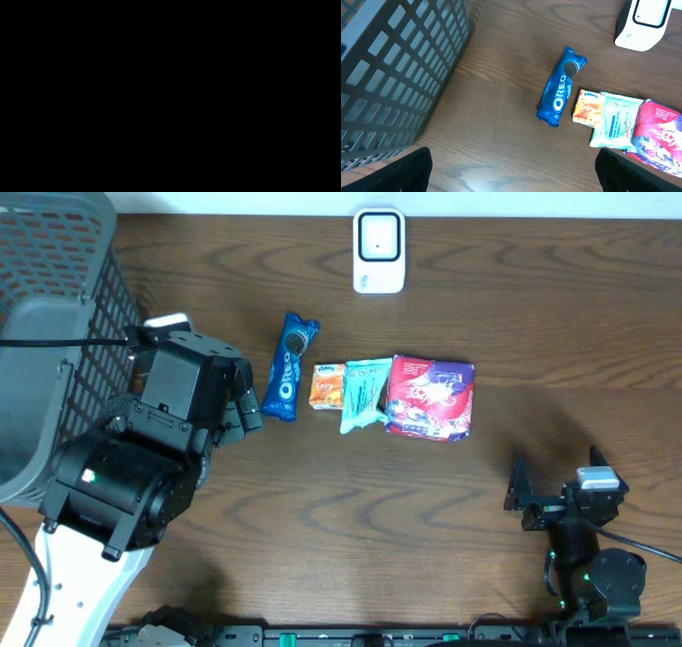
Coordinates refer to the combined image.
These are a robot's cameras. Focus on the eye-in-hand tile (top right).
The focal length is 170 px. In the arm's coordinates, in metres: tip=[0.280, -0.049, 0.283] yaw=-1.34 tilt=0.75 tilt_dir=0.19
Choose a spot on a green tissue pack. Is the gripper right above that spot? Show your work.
Green tissue pack: at (612, 120)
Spot straight below the gripper: (506, 150)
Gap right in the picture ≈ 0.217 m
Gap up in the picture ≈ 0.061 m
Picture right, in the arm's axes = (cos(yaw), sin(yaw)) = (cos(-1.34), sin(-1.34)) = (0.229, -0.973)
Picture up, in the arm's axes = (-sin(yaw), cos(yaw)) = (0.973, 0.229)
Move = gap right × picture right + gap up × picture up = 0.217 × (0.229, -0.973) + 0.061 × (0.973, 0.229) = (0.109, -0.197) m
Goal = tip + move = (0.280, -0.049) + (0.109, -0.197) = (0.389, -0.246) m
Distance to move = √(0.109² + (-0.197)²) = 0.225 m
Lined up (within 0.02 m)? 0.225 ≥ 0.02, so no
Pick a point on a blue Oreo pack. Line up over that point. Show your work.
Blue Oreo pack: at (559, 88)
Spot straight below the gripper: (506, 150)
Gap right in the picture ≈ 0.113 m
Gap up in the picture ≈ 0.133 m
Picture right, in the arm's axes = (cos(yaw), sin(yaw)) = (cos(-1.34), sin(-1.34)) = (0.229, -0.973)
Picture up, in the arm's axes = (-sin(yaw), cos(yaw)) = (0.973, 0.229)
Move = gap right × picture right + gap up × picture up = 0.113 × (0.229, -0.973) + 0.133 × (0.973, 0.229) = (0.155, -0.079) m
Goal = tip + move = (0.280, -0.049) + (0.155, -0.079) = (0.435, -0.128) m
Distance to move = √(0.155² + (-0.079)²) = 0.174 m
Lined up before moving (within 0.02 m)? 0.174 ≥ 0.02, so no
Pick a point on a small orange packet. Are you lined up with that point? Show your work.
Small orange packet: at (586, 107)
Spot straight below the gripper: (506, 150)
Gap right in the picture ≈ 0.168 m
Gap up in the picture ≈ 0.090 m
Picture right, in the arm's axes = (cos(yaw), sin(yaw)) = (cos(-1.34), sin(-1.34)) = (0.229, -0.973)
Picture up, in the arm's axes = (-sin(yaw), cos(yaw)) = (0.973, 0.229)
Move = gap right × picture right + gap up × picture up = 0.168 × (0.229, -0.973) + 0.090 × (0.973, 0.229) = (0.126, -0.143) m
Goal = tip + move = (0.280, -0.049) + (0.126, -0.143) = (0.406, -0.192) m
Distance to move = √(0.126² + (-0.143)²) = 0.191 m
Lined up (within 0.02 m)? 0.191 ≥ 0.02, so no
